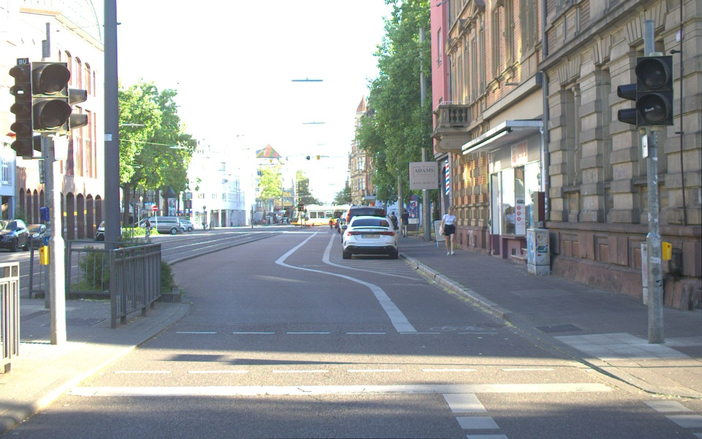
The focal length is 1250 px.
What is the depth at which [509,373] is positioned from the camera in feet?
37.2

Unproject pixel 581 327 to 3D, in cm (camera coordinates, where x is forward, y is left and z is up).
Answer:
(1625, -303, -144)

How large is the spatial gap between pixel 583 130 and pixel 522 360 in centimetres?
1547

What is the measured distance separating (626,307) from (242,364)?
7782 millimetres

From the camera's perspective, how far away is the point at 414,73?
66842 millimetres

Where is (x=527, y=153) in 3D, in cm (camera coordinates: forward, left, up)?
(3397, -485, 167)

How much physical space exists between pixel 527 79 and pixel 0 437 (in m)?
27.2

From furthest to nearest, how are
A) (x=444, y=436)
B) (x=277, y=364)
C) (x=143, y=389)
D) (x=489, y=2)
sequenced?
(x=489, y=2) → (x=277, y=364) → (x=143, y=389) → (x=444, y=436)

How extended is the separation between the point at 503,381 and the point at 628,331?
15.8 feet

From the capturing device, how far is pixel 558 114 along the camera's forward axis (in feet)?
94.5

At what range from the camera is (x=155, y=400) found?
9.71m

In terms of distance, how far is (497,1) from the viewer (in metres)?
40.1

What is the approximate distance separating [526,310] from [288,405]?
9.54 metres

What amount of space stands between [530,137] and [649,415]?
80.0ft

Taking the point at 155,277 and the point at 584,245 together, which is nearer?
the point at 155,277

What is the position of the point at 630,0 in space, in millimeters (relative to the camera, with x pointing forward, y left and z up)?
(21435, -4821, 3640)

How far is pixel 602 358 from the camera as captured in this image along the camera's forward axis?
12591 millimetres

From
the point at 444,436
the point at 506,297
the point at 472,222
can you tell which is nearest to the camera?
the point at 444,436

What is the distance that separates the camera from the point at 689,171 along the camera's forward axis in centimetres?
1812

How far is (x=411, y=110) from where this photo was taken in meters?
68.6

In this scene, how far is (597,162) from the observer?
24433mm

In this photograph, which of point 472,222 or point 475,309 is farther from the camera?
point 472,222

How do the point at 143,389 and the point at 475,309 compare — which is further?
the point at 475,309
